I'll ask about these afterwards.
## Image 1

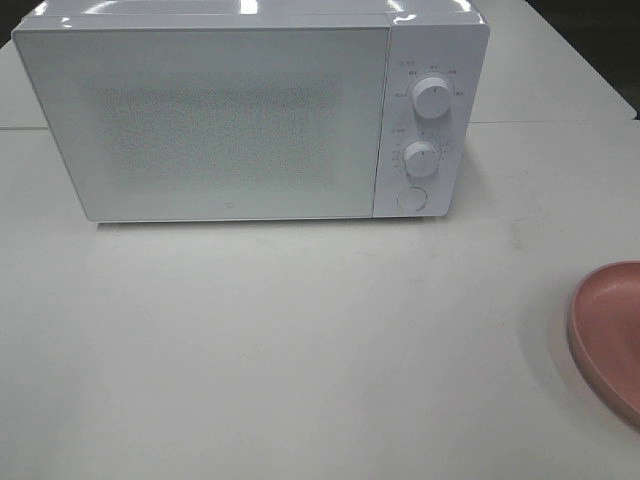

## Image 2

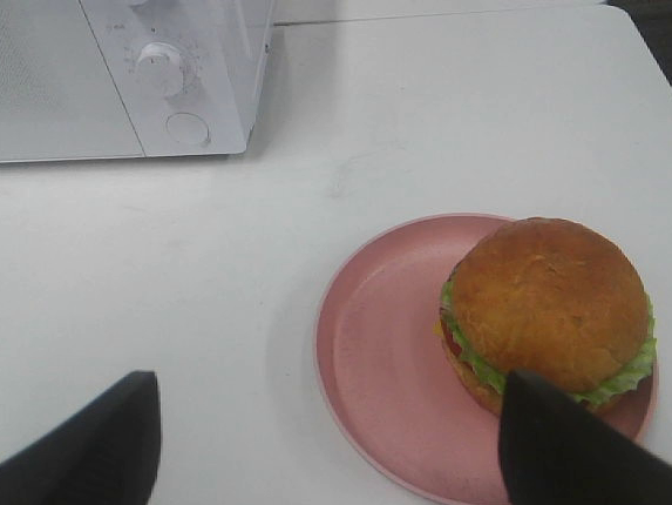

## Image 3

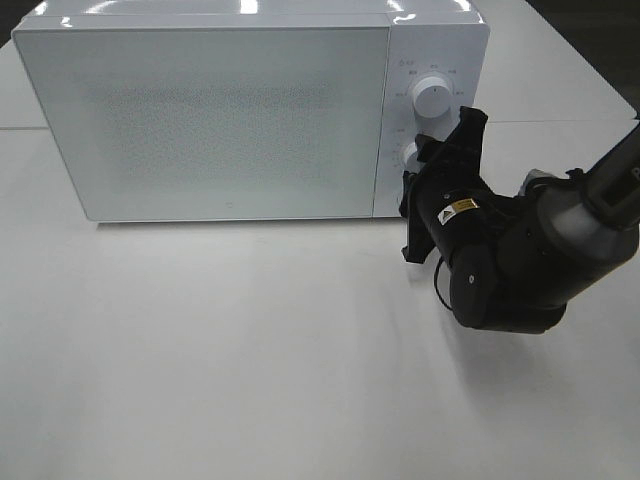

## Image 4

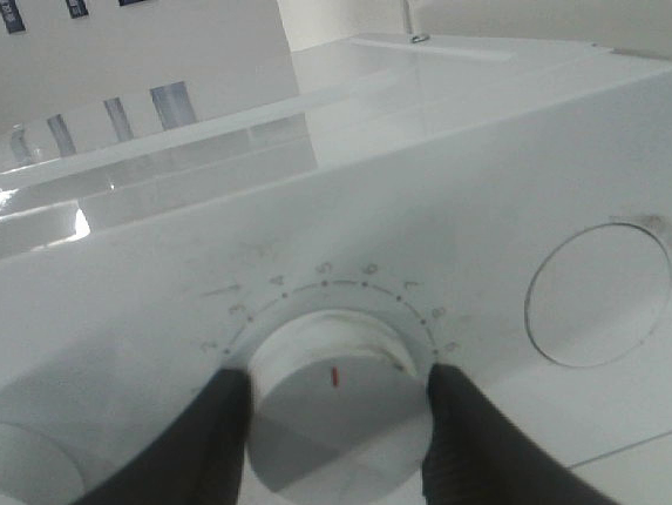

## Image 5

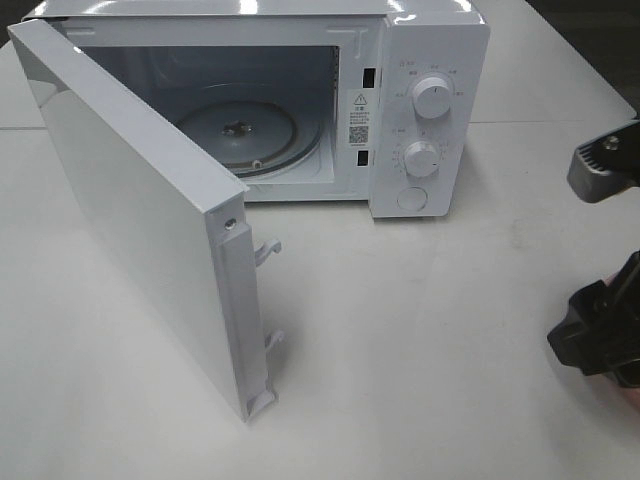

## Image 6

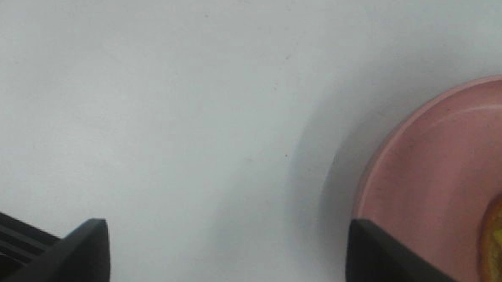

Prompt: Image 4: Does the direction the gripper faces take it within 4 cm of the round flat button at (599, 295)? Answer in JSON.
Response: {"answer": false}

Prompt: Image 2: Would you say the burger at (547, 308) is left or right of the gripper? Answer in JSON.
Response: {"answer": "right"}

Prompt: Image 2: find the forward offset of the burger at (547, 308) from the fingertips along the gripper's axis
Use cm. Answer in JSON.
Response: {"answer_cm": 16.9}

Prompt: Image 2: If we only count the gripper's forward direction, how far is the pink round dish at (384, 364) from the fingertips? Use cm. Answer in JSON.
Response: {"answer_cm": 23.5}

